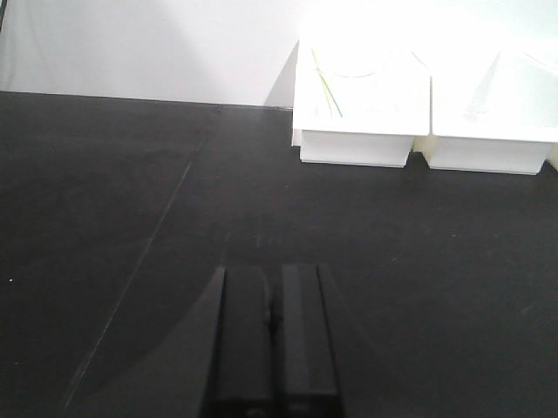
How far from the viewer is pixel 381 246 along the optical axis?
392mm

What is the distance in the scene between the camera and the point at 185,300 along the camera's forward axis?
1.074 ft

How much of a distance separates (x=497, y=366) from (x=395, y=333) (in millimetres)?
66

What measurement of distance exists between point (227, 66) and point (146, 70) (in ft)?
0.440

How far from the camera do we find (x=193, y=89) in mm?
718

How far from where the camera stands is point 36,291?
33.2 cm

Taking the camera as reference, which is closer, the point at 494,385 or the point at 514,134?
the point at 494,385

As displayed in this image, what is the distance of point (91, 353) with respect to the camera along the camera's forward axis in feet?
0.933

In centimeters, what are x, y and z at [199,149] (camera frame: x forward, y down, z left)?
(55.8, -5.3, 9.1)

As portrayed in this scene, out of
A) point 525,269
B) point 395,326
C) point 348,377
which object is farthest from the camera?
point 525,269

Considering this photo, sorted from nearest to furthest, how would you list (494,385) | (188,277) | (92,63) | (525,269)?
(494,385)
(188,277)
(525,269)
(92,63)

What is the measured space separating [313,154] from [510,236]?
225 mm

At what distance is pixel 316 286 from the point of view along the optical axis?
0.338 feet

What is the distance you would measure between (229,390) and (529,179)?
53.8cm

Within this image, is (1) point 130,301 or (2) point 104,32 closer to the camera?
(1) point 130,301

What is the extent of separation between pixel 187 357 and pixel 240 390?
0.035 ft

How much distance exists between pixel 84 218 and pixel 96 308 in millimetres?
127

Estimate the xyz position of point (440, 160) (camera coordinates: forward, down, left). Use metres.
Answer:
(0.515, -0.035, -0.203)

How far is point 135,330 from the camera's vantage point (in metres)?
0.302

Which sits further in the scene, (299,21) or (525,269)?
(299,21)

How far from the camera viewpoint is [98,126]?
61.3 cm

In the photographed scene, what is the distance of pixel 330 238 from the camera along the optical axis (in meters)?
0.399

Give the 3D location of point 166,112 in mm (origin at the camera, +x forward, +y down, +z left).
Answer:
(670, -120, 161)
